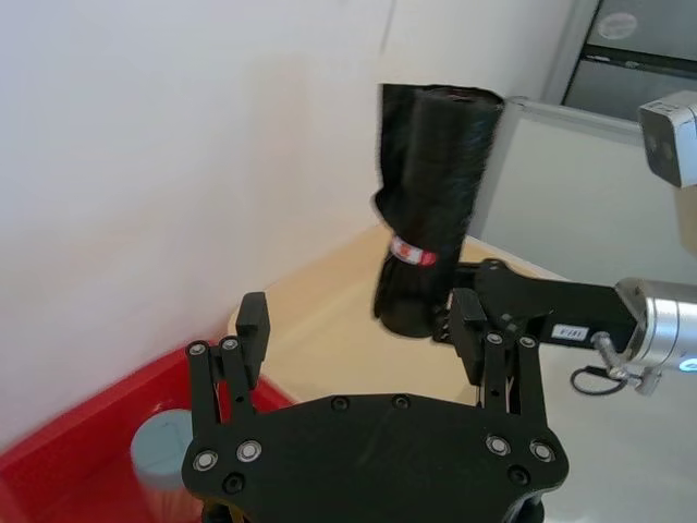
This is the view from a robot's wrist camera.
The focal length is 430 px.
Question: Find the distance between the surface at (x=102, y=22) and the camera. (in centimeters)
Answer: about 24.1 cm

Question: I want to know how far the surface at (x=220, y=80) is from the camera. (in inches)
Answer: about 12.4 in

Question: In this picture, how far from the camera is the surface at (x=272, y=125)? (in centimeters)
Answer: about 37.4 cm

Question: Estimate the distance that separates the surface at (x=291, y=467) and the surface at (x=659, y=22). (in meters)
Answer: about 1.118 m

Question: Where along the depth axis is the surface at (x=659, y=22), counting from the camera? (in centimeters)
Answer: about 85.0 cm

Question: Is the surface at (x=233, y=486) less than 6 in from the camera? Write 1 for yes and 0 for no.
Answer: 1

